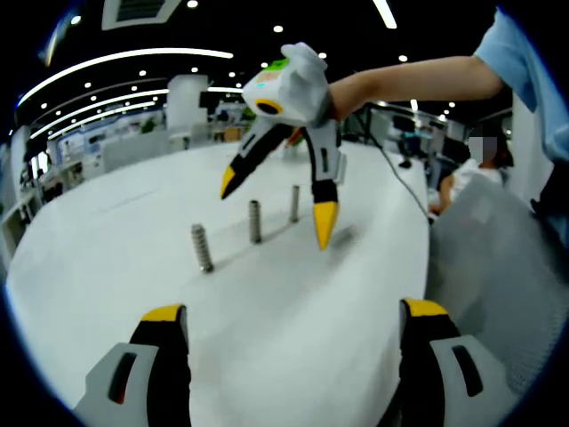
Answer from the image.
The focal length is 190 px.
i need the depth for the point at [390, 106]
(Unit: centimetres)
410.1
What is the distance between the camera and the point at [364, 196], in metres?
0.425
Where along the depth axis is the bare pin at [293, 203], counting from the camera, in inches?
11.3
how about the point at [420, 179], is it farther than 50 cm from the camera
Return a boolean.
true
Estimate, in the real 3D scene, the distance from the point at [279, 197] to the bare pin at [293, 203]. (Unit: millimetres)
105
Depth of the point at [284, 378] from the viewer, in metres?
0.101
